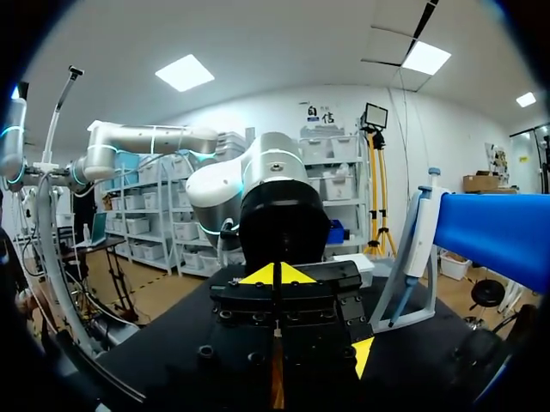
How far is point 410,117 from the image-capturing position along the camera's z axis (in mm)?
1991

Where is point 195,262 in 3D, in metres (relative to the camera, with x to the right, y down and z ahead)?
(-1.083, 0.799, 2.090)

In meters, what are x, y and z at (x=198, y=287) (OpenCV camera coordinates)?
(-0.257, 0.281, 0.495)

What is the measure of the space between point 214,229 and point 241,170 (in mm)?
114

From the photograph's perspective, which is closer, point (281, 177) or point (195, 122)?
point (281, 177)

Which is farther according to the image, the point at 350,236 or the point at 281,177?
the point at 350,236

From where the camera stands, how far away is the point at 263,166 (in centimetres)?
23.1

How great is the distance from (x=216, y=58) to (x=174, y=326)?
2310 mm

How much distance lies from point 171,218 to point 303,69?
2588mm

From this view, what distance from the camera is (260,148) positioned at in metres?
0.283

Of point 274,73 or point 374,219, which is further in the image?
point 274,73

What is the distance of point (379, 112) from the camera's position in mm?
1365

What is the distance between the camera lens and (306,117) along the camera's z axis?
2.275 meters

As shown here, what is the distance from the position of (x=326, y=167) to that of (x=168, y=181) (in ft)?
6.694

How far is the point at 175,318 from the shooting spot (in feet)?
1.035

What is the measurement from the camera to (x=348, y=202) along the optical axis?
1665 millimetres

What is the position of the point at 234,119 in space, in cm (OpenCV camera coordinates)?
(-66.4, -121.0, 245.8)

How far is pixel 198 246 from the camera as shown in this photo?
2396 mm

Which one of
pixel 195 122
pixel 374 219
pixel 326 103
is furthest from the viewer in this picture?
pixel 195 122

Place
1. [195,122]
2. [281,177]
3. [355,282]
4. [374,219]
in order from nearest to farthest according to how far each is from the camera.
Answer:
1. [355,282]
2. [281,177]
3. [374,219]
4. [195,122]

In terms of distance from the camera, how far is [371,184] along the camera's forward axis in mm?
1606

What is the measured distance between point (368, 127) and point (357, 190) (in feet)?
2.814

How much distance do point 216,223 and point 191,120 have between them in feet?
9.927
